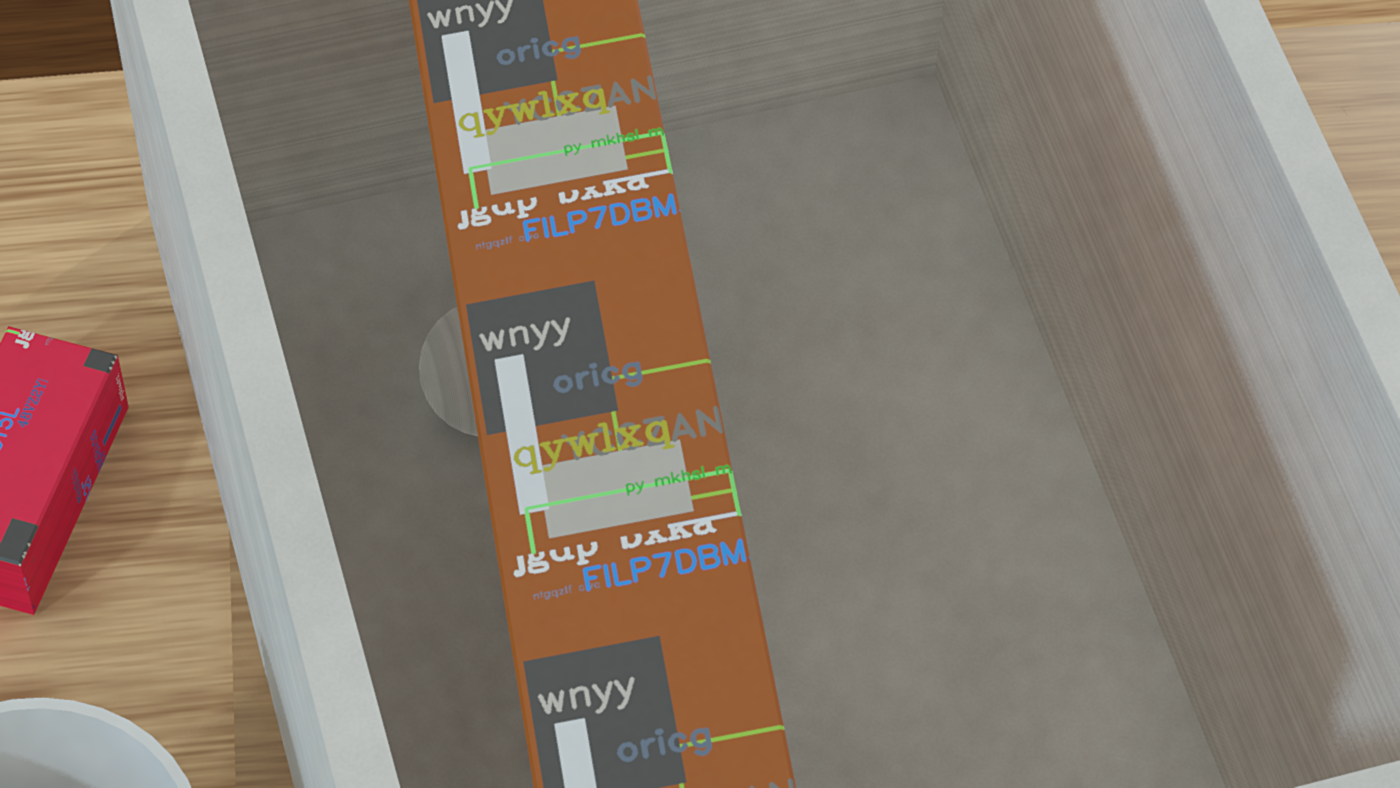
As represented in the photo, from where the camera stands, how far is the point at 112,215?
3.528ft

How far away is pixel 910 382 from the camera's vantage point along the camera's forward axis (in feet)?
3.431

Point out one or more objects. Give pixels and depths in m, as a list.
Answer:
- box (49,451): 0.995 m

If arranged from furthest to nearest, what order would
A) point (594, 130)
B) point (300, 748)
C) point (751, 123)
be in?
point (751, 123) → point (300, 748) → point (594, 130)

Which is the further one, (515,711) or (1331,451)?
(515,711)

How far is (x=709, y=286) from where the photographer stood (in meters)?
1.063

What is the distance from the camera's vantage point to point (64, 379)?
39.67 inches

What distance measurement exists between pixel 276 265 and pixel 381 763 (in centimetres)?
35.6

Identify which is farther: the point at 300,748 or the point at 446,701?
the point at 446,701

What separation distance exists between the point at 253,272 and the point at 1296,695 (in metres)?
0.291

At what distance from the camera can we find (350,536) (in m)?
1.013

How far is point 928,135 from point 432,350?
184 mm

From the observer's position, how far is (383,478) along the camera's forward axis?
102.3 cm

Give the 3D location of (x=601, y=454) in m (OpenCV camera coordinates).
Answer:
(-0.021, 0.013, 0.766)

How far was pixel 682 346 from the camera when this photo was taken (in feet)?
2.551

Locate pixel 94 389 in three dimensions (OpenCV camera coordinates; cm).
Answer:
(-17.2, -0.1, 100.6)

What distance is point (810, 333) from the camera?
3.459 feet

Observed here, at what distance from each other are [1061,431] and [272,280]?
0.240 m
